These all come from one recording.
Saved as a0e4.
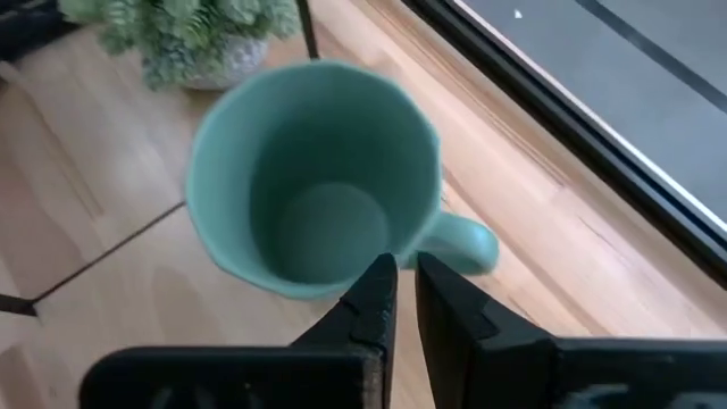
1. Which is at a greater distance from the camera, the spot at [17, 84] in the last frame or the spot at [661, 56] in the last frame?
The spot at [661, 56] in the last frame.
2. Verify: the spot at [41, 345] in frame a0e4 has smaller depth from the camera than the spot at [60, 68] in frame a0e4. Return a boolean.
True
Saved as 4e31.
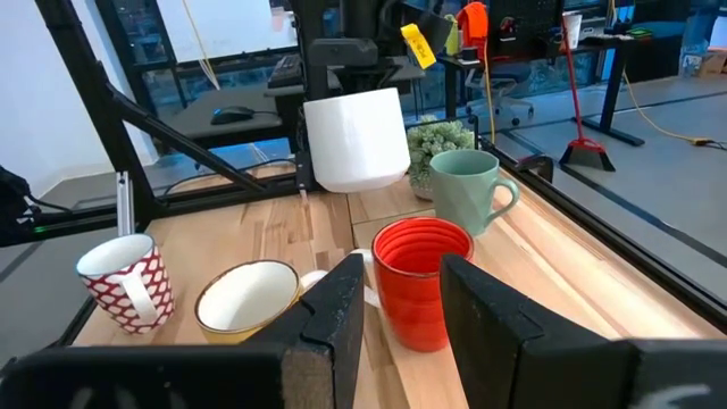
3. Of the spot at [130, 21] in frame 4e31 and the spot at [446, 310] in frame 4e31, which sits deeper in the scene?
The spot at [130, 21] in frame 4e31.
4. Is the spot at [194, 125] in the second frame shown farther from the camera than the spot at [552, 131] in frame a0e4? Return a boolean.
True
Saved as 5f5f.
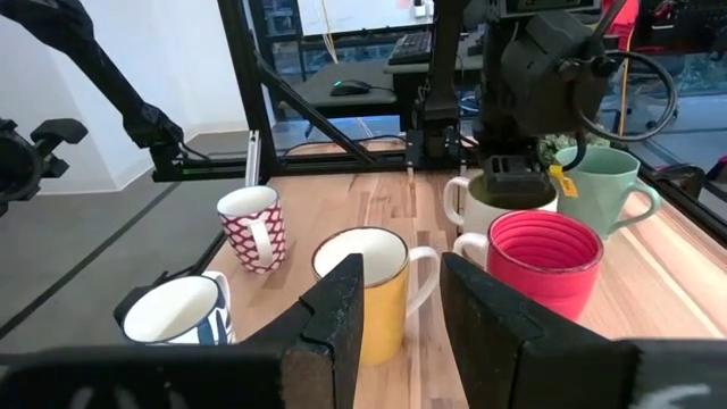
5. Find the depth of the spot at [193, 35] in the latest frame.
Approximately 3238 mm.
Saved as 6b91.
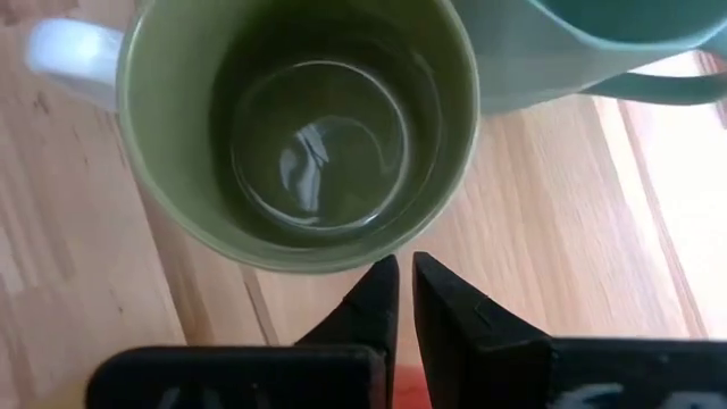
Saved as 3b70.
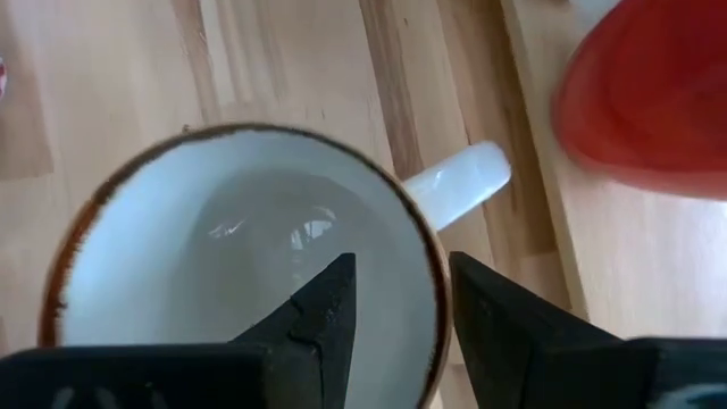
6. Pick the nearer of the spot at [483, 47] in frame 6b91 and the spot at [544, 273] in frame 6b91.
The spot at [483, 47] in frame 6b91.
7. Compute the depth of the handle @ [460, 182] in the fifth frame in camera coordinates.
Approximately 101 mm.
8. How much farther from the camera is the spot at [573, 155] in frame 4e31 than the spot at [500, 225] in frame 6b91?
2539 mm.
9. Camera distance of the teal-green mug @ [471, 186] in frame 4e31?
Approximately 448 mm.
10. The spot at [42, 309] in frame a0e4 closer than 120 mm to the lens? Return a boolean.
False
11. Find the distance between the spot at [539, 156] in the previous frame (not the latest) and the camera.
Approximately 200 mm.
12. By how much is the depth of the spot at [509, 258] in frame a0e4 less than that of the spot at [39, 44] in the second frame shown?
2467 mm.
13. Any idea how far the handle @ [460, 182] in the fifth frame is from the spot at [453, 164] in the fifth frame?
Approximately 5 mm.
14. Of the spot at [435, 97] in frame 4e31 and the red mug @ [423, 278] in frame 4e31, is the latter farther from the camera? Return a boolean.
False
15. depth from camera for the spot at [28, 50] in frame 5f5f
Approximately 2341 mm.
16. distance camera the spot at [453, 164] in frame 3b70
Approximately 102 mm.
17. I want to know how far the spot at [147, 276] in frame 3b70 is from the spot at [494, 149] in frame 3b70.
Approximately 104 mm.
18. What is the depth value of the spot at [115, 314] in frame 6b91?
Approximately 218 mm.
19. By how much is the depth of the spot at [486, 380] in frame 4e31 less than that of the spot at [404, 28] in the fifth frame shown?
135 mm.
